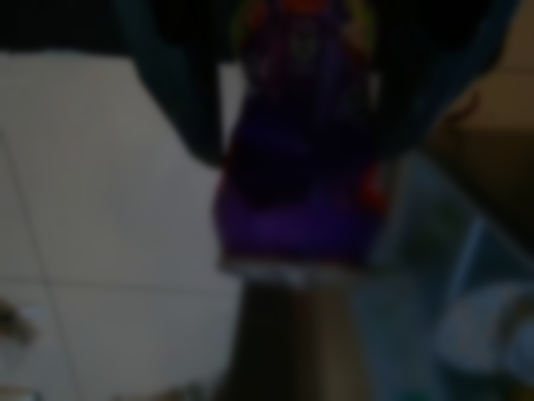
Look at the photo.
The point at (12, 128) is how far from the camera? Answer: 62.4 centimetres.
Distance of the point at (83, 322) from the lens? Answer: 82.4 centimetres.
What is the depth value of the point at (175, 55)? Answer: 6.7 centimetres.
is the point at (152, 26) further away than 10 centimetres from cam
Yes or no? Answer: No.
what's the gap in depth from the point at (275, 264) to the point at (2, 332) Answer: 71.3 centimetres.
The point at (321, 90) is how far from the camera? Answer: 8.8 centimetres.
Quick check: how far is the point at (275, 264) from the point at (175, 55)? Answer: 4.8 centimetres.
